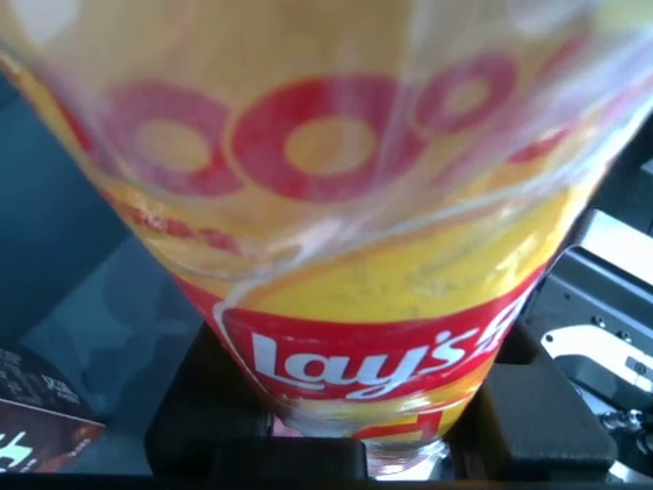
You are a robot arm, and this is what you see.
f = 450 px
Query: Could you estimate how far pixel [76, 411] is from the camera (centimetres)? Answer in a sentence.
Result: The distance between the lens and pixel [76, 411] is 19.9 centimetres.
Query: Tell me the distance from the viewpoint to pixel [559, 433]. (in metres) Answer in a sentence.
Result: Measured from the camera, pixel [559, 433] is 0.069 metres away.
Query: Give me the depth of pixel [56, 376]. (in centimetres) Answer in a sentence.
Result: The distance from the camera to pixel [56, 376] is 22.1 centimetres.
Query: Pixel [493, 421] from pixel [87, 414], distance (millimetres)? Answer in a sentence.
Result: The Euclidean distance from pixel [493, 421] to pixel [87, 414] measures 205 millimetres.
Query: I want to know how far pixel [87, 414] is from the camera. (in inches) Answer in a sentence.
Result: The depth of pixel [87, 414] is 8.3 inches.
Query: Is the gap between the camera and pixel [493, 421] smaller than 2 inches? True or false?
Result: False
